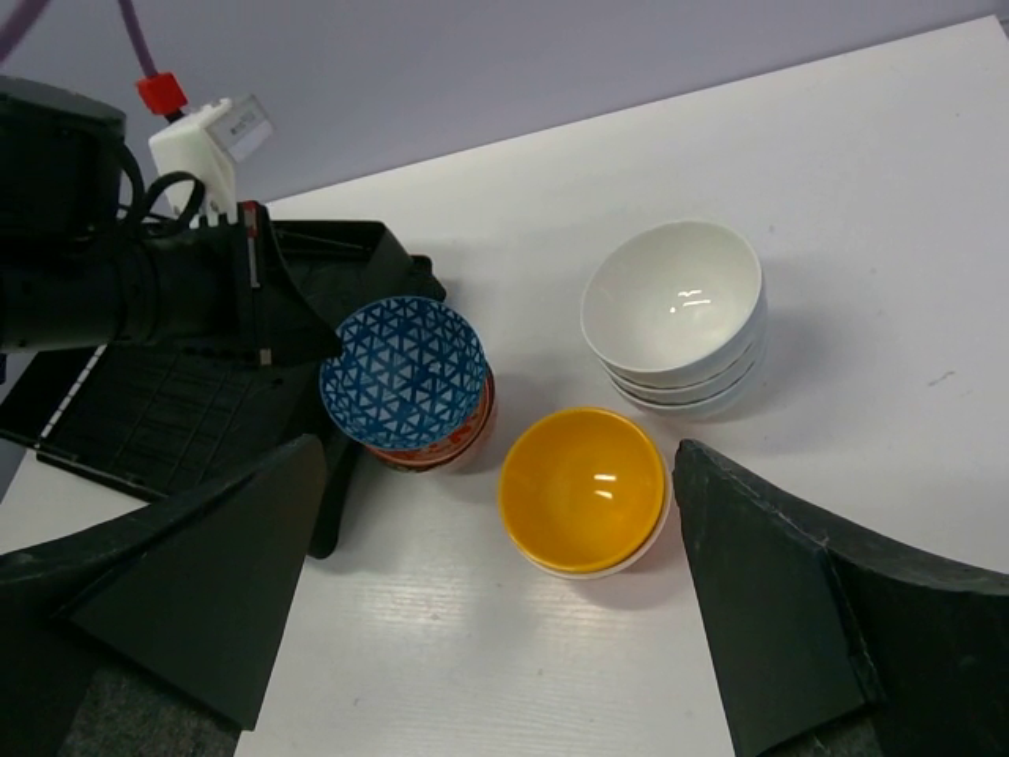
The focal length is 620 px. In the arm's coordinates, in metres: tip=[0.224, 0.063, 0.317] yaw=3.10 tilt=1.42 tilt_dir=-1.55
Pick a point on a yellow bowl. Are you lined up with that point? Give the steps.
Yellow bowl: pixel (584, 477)
Where the gripper would land if lowered vertically: (692, 632)
Gap right in the image ≈ -0.057 m
Gap up in the image ≈ 0.103 m
Image right, in the arm's axes = (cos(yaw), sin(yaw)) = (cos(3.10), sin(3.10)) = (-0.999, 0.042)
Image up, in the arm's axes = (-sin(yaw), cos(yaw)) = (-0.042, -0.999)
Move = gap right × image right + gap up × image up = -0.057 × (-0.999, 0.042) + 0.103 × (-0.042, -0.999) = (0.053, -0.105) m
Target = tip + move = (0.224, 0.063) + (0.053, -0.105) = (0.277, -0.042) m
Length of the move = √(0.053² + (-0.105)²) = 0.118 m
Lined up (within 0.02 m)? 0.118 ≥ 0.02, so no
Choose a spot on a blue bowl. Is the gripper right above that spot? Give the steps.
Blue bowl: pixel (404, 385)
Where the gripper would land if lowered vertically: (692, 632)
Gap right in the image ≈ -0.161 m
Gap up in the image ≈ 0.155 m
Image right, in the arm's axes = (cos(yaw), sin(yaw)) = (cos(3.10), sin(3.10)) = (-0.999, 0.042)
Image up, in the arm's axes = (-sin(yaw), cos(yaw)) = (-0.042, -0.999)
Move = gap right × image right + gap up × image up = -0.161 × (-0.999, 0.042) + 0.155 × (-0.042, -0.999) = (0.154, -0.162) m
Target = tip + move = (0.224, 0.063) + (0.154, -0.162) = (0.378, -0.099) m
Length of the move = √(0.154² + (-0.162)²) = 0.224 m
Lined up (within 0.02 m)? 0.224 ≥ 0.02, so no
